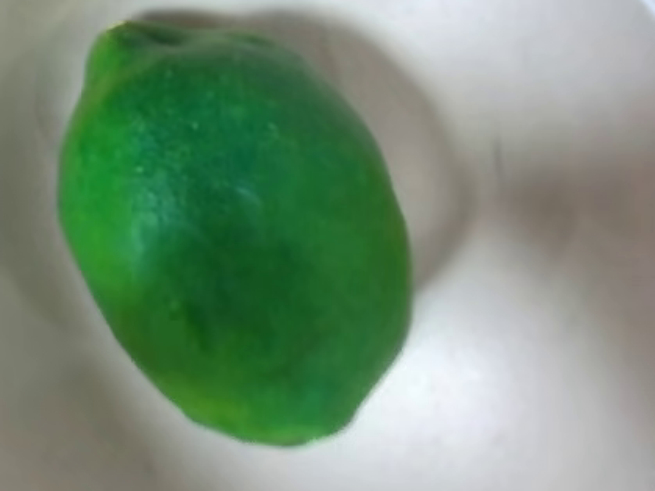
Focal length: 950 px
Q1. How long does the fruit near 235,225 measure from end to end? I need it in millimeters.
A1. 92

Q2. Does the fruit near 235,225 measure less than 26 mm from side to side? Yes or no?
A2. No

Q3. Range to the bowl near 544,313? I need it in millimeters.
A3. 212

